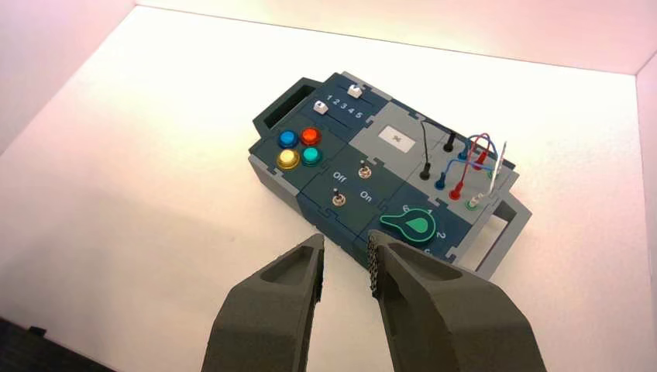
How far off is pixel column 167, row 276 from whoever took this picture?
Pixel column 167, row 276 sits about 49.9 cm away.
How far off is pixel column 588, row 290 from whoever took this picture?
Pixel column 588, row 290 sits about 43.9 cm away.
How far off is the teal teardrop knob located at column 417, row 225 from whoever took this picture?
The teal teardrop knob located at column 417, row 225 sits about 38.7 cm away.
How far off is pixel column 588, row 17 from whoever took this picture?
Pixel column 588, row 17 sits about 54.7 cm away.
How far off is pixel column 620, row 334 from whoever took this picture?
Pixel column 620, row 334 sits about 41.2 cm away.
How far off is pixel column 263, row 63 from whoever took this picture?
Pixel column 263, row 63 sits about 70.4 cm away.
